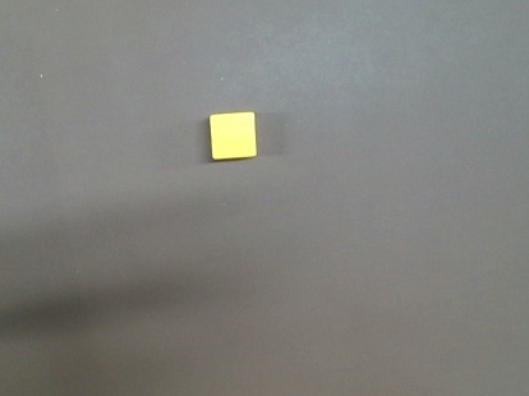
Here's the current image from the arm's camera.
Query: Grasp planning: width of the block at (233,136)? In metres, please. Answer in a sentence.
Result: The width across the block at (233,136) works out to 0.053 m.
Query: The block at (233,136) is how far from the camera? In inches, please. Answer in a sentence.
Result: The distance from the camera to the block at (233,136) is 22.4 in.
